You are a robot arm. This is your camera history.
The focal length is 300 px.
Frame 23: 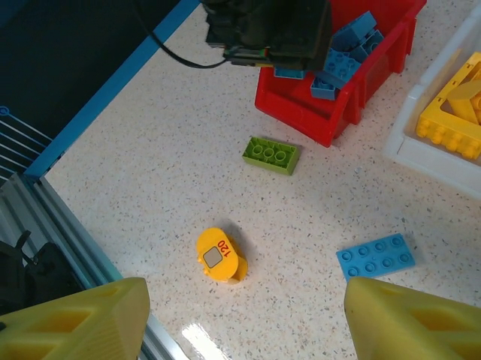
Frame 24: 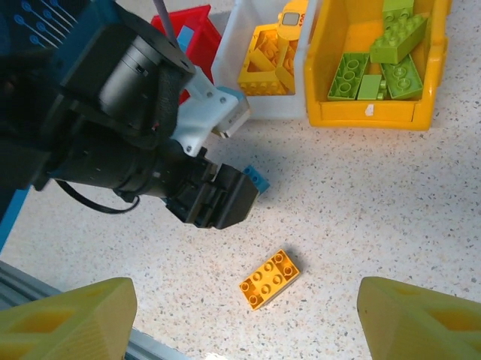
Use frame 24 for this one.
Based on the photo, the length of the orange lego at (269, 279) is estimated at 6.3 cm.
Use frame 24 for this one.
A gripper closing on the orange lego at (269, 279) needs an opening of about 3.4 cm.
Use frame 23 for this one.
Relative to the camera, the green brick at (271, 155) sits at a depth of 36.0 cm.
